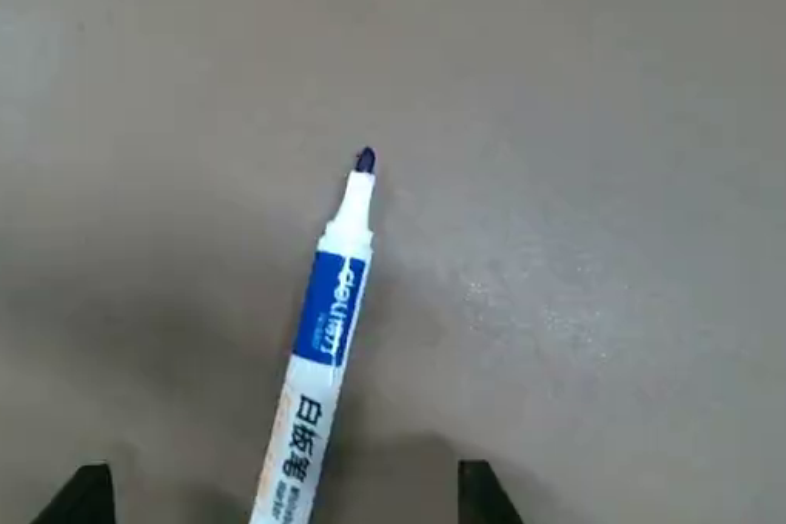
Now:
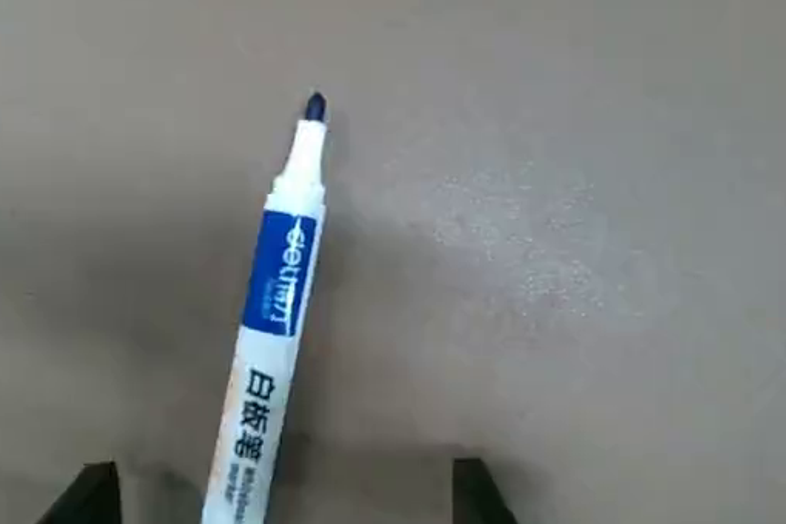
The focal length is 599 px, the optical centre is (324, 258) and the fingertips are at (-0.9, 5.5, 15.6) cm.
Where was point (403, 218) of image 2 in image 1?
[441, 262]
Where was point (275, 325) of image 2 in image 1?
[323, 356]
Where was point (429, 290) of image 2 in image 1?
[463, 328]
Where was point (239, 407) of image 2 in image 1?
[288, 430]
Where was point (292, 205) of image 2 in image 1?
[342, 247]
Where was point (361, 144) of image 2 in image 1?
[404, 194]
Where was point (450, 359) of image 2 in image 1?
[481, 392]
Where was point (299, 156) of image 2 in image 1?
[350, 204]
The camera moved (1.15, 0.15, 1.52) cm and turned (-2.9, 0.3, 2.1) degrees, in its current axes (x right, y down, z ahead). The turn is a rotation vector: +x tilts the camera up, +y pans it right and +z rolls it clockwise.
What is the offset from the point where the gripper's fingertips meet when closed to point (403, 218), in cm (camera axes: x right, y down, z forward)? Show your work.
Same point in image 1: (441, 262)
Lens distortion: small
With the camera's turn undone = (441, 262) rotated by (2.9, -0.3, -2.1) degrees = (437, 227)
Parallax in x = 437 - 403 = 34 px
Pixels from centre = 437 - 324 = 113 px
Depth = (focal length · move right - pixels from centre · move ahead) / parallax = (599 · 1.15 - 113 · 1.52) / 34 = (688.85 - 171.76) / 34 = 517.09 / 34 = 15.2 cm
Right of the camera = (x - centre x) · depth / focal length = (403 - 324) · 15.2 / 599 = 2.0 cm
Down from the camera = (y - centre y) · depth / focal length = (218 - 258) · 15.2 / 599 = -1.0 cm
From the fingertips = (right, down, depth) - fingertips = (2.0, -1.0, 15.2) - (-0.9, 5.5, 15.6) = (2.9, -6.5, -0.4) cm
Between the fingers? no
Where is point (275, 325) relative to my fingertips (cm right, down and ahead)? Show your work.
Same point in image 1: (323, 356)
Lens distortion: small
With the camera's turn undone = (323, 356) rotated by (2.9, -0.3, -2.1) degrees = (323, 325)
Parallax in x = 323 - 275 = 48 px
Pixels from centre = 323 - 324 = -1 px
Depth = (focal length · move right - pixels from centre · move ahead) / parallax = (599 · 1.15 - (-1) · 1.52) / 48 = (688.85 - (-1.52)) / 48 = 690.37 / 48 = 14.4 cm
Right of the camera = (x - centre x) · depth / focal length = (275 - 324) · 14.4 / 599 = -1.2 cm
Down from the camera = (y - centre y) · depth / focal length = (325 - 258) · 14.4 / 599 = 1.6 cm
From the fingertips = (right, down, depth) - fingertips = (-1.2, 1.6, 14.4) - (-0.9, 5.5, 15.6) = (-0.3, -3.9, -1.2) cm
Between the fingers? no
